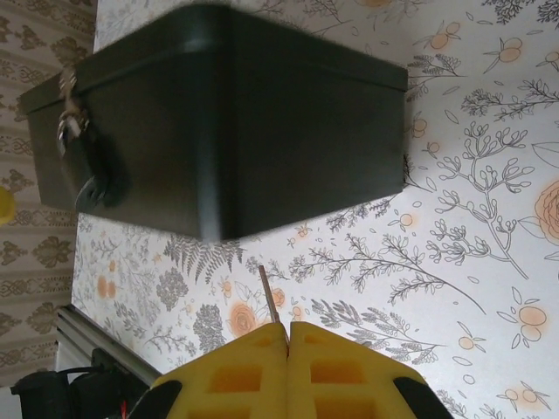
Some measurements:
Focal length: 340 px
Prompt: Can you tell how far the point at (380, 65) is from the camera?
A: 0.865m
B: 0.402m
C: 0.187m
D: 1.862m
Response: C

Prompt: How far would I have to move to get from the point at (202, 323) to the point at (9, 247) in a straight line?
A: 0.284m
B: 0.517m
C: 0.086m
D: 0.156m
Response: B

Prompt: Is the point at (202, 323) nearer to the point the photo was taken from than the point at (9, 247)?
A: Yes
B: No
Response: A

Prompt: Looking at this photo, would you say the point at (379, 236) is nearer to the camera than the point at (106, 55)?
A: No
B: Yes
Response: A

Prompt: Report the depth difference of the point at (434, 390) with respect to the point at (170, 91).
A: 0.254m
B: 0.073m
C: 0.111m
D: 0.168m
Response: C

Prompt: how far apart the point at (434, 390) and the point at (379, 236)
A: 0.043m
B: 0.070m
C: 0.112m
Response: C

